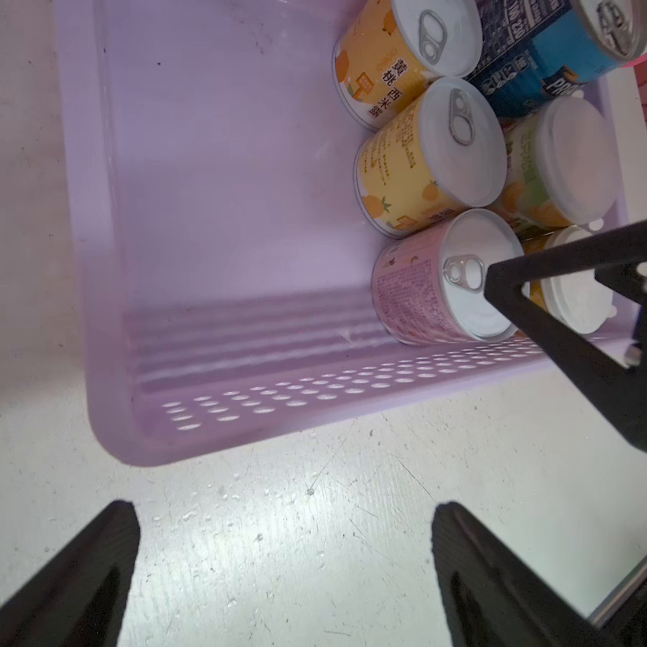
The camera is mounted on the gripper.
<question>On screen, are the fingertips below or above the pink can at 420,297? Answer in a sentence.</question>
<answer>The fingertips appear below the pink can at 420,297 in the frame.</answer>
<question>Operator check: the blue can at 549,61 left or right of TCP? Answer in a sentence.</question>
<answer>With respect to the fingers, the blue can at 549,61 is located on the right.</answer>
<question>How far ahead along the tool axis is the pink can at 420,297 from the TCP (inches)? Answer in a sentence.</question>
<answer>Only counting the approach direction, the pink can at 420,297 is forward of the fingertip plane by 5.4 in.</answer>
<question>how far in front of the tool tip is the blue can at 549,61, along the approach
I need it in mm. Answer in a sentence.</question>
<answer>Only counting the approach direction, the blue can at 549,61 is forward of the fingertip plane by 196 mm.</answer>
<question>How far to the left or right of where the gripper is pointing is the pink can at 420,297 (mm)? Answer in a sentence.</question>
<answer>The arm's lateral step to align the jaws with the pink can at 420,297 is 82 mm right.</answer>
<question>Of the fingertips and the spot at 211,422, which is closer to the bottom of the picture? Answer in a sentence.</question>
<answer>The fingertips are nearer the bottom of the picture than the spot at 211,422.</answer>
